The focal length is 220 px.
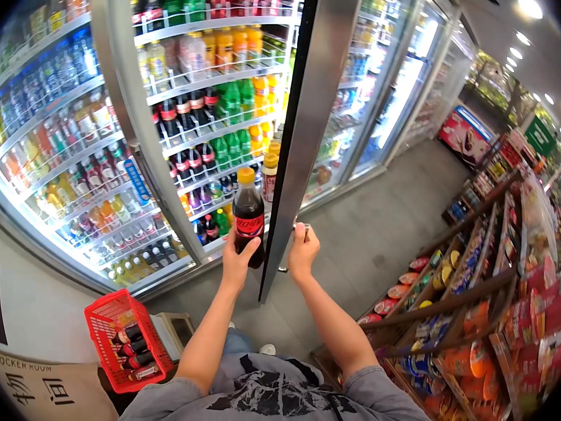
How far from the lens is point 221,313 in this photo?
0.396m

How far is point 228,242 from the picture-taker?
17.78 inches

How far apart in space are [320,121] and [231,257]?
31.0cm

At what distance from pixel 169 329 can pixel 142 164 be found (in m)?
0.827

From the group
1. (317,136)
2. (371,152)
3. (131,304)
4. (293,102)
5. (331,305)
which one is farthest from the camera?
(371,152)

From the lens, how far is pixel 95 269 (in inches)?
35.51

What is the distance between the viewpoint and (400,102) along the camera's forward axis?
5.748 ft

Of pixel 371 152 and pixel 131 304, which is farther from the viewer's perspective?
pixel 371 152

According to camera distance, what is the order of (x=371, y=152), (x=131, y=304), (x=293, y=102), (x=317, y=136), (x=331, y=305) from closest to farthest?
(x=293, y=102) < (x=317, y=136) < (x=331, y=305) < (x=131, y=304) < (x=371, y=152)

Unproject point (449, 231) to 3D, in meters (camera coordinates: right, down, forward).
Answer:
(2.115, 0.270, 2.099)

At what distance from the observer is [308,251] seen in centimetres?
45.6

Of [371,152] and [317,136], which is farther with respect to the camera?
[371,152]

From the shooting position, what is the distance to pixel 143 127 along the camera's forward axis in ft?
1.778

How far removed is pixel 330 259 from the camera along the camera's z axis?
5.691 feet

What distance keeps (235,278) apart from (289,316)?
1096 mm

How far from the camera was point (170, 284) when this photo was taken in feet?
4.341

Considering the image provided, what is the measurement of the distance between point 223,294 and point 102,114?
746 mm

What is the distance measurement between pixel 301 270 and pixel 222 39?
90.3 cm

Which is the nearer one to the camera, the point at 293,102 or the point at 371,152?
the point at 293,102

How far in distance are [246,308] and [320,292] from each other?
1.287m

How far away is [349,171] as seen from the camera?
1812mm

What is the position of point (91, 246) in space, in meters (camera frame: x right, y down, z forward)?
(-1.002, 0.197, 0.810)

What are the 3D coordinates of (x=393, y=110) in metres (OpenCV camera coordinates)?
(1.162, -1.024, 1.836)
